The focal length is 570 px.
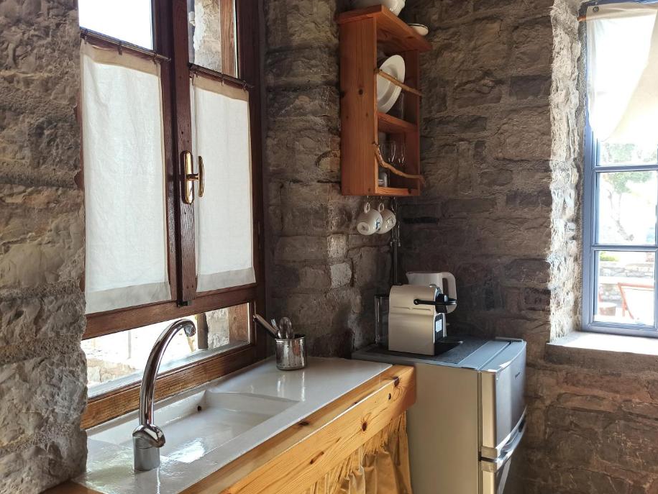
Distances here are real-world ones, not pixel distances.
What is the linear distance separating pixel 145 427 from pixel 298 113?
1313 mm

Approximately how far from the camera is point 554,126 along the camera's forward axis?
7.72 feet

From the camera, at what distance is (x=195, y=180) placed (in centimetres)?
183

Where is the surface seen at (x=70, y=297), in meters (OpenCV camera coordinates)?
(-0.54, 0.10, 1.18)

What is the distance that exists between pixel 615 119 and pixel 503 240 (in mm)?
673

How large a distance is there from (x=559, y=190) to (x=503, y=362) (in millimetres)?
833

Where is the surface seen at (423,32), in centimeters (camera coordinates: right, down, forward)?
(40, -91, 243)

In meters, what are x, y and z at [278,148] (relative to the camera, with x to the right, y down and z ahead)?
(-0.20, -0.38, 2.20)

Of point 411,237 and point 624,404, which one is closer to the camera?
point 624,404

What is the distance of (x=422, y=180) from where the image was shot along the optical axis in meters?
2.55

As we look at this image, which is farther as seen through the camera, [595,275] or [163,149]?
[595,275]

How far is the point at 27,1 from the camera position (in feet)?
3.58

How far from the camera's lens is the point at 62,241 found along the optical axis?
1.16m

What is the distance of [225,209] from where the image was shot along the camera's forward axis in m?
1.99

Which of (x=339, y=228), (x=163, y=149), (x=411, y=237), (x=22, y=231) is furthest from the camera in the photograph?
(x=411, y=237)

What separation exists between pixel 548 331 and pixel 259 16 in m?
1.72

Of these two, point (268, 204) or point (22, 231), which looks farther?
point (268, 204)

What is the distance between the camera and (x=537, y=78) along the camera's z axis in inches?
92.6

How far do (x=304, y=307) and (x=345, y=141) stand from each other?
0.66 metres

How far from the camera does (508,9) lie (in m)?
2.40

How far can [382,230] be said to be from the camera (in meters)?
2.39

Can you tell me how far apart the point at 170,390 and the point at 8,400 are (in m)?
0.77

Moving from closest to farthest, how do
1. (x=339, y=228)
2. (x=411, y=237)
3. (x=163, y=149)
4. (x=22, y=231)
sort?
(x=22, y=231), (x=163, y=149), (x=339, y=228), (x=411, y=237)
